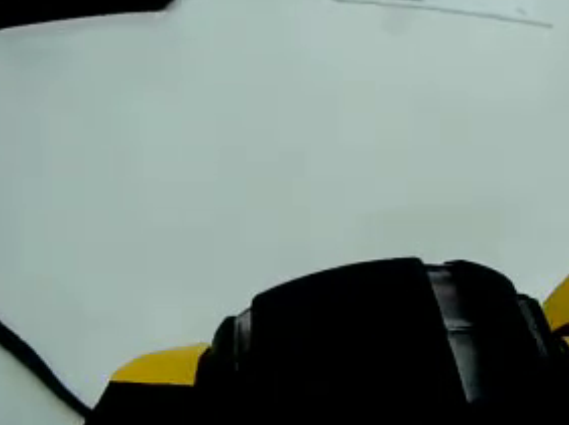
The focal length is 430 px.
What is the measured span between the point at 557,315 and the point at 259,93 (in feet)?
0.75

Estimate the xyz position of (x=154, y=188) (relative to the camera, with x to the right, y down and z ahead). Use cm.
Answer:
(-6.9, -1.1, 21.8)

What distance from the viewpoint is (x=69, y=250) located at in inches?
7.38

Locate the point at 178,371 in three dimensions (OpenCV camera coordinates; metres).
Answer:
(-0.028, 0.040, 0.101)

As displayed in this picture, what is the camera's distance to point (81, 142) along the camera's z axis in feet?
0.79

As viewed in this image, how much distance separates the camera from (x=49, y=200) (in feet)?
0.68

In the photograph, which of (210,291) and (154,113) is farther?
(154,113)

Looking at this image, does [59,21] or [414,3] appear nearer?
[59,21]

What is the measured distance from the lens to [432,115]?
27.3 centimetres

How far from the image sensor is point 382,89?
0.965ft

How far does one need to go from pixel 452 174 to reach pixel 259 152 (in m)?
0.11

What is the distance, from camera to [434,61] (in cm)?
33.2

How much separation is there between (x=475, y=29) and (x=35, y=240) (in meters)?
0.44

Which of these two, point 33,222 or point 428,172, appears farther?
point 428,172

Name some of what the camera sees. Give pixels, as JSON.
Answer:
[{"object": "case", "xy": [380, 399]}]

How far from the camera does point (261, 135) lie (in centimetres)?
25.0

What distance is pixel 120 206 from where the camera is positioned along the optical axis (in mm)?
208

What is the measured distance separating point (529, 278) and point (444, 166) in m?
0.09
